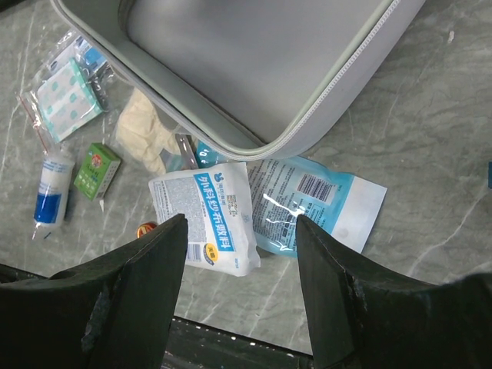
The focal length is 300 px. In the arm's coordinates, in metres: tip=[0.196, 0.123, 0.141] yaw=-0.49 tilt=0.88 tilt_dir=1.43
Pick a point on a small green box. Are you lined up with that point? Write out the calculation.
Small green box: pixel (101, 161)
Going straight down, the gripper lands at: (299, 196)
Offset right in the picture ≈ -0.218 m
Offset up in the picture ≈ 0.030 m
Picture right, in the arm's axes = (cos(yaw), sin(yaw)) = (cos(-0.49), sin(-0.49)) = (0.882, -0.471)
Picture up, in the arm's axes = (-sin(yaw), cos(yaw)) = (0.471, 0.882)
Move = offset right * picture right + offset up * picture up = -0.218 * (0.882, -0.471) + 0.030 * (0.471, 0.882) = (-0.178, 0.129) m
New position = tip + move = (0.196, 0.123) + (-0.178, 0.129) = (0.018, 0.252) m
Distance to move = sqrt((-0.178)^2 + 0.129^2) = 0.220 m
Lined up (within 0.02 m)? 0.220 >= 0.02, so no
